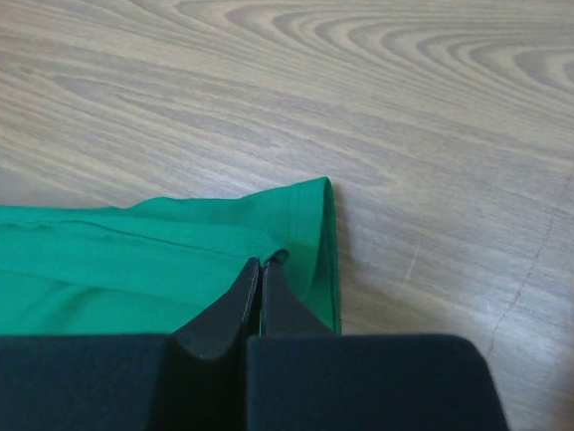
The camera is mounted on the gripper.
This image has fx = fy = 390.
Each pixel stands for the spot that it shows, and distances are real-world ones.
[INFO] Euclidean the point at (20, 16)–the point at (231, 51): 22.5 centimeters
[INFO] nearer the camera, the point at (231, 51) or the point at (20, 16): the point at (231, 51)
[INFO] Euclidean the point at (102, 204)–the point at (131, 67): 10.1 centimeters
